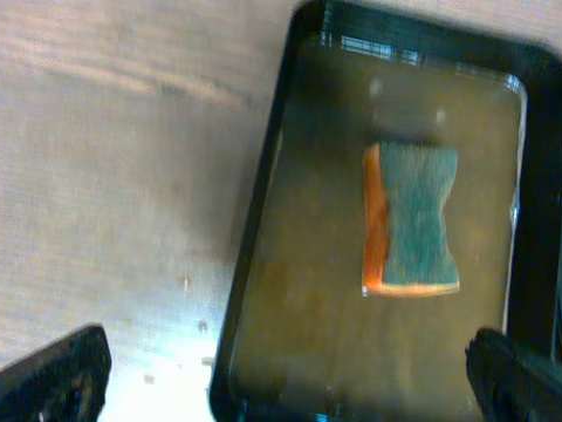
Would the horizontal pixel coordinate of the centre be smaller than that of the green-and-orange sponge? yes
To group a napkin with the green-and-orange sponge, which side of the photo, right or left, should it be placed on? right
